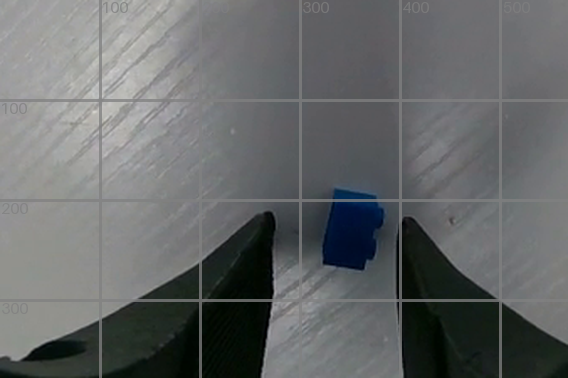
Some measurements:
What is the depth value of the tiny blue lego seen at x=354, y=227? 14.7cm
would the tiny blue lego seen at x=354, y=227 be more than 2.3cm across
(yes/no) no
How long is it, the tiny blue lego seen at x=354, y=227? 1.7cm
